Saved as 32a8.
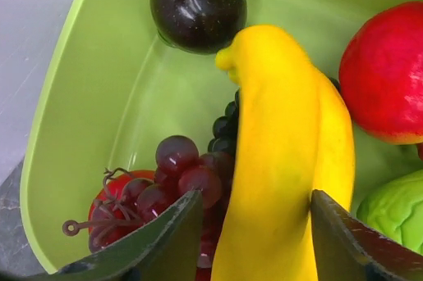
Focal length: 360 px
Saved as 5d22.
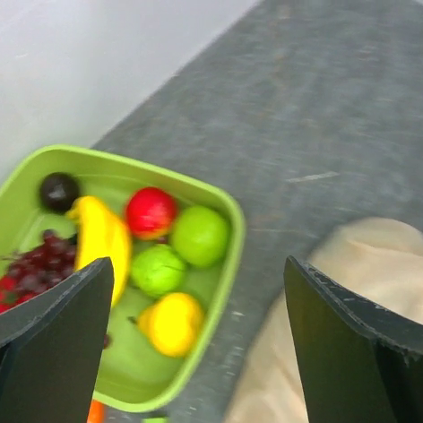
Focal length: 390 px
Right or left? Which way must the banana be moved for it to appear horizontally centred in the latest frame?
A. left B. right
B. right
